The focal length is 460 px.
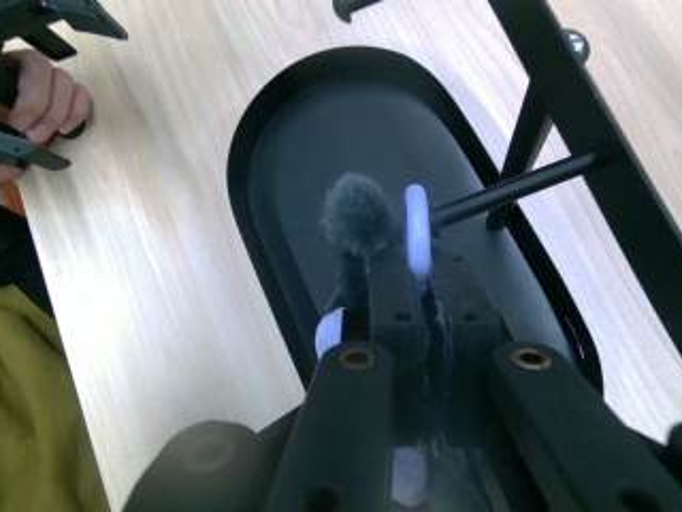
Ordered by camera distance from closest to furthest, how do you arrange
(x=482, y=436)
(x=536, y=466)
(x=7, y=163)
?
1. (x=536, y=466)
2. (x=482, y=436)
3. (x=7, y=163)

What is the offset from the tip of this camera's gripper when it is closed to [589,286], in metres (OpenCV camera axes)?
(0.131, 0.012, 0.153)

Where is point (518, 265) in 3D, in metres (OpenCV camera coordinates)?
(0.108, 0.006, 0.273)

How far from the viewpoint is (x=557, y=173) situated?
103 mm

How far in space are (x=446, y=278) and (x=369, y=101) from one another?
0.25 m

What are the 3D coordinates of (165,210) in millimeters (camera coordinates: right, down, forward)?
(-124, -33, 338)

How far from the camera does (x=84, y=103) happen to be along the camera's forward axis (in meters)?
0.35

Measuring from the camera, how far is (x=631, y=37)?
0.29m

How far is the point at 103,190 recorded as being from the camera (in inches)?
13.89

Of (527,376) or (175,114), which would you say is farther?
(175,114)

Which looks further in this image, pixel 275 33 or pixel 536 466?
pixel 275 33

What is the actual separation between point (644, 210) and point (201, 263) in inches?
11.19

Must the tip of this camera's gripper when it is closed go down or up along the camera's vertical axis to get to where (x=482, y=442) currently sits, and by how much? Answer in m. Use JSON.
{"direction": "down", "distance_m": 0.025}

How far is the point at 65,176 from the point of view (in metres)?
0.36

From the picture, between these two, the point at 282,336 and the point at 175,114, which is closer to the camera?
the point at 282,336

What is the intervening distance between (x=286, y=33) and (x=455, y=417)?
33.1 centimetres

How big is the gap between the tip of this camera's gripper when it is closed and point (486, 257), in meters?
0.18

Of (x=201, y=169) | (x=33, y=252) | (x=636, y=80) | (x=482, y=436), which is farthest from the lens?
(x=33, y=252)

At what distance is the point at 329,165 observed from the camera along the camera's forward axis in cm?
31.5

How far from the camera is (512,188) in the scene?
4.29 inches

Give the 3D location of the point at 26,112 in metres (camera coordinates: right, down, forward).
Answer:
(-0.203, -0.094, 0.314)

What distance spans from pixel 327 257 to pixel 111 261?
158mm

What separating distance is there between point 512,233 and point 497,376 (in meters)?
0.22

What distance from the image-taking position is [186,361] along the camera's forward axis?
315mm

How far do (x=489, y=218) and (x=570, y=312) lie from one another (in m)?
0.07

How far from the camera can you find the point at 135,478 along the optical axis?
309mm

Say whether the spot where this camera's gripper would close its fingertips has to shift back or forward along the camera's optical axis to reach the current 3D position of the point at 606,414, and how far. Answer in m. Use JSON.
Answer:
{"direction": "back", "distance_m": 0.056}
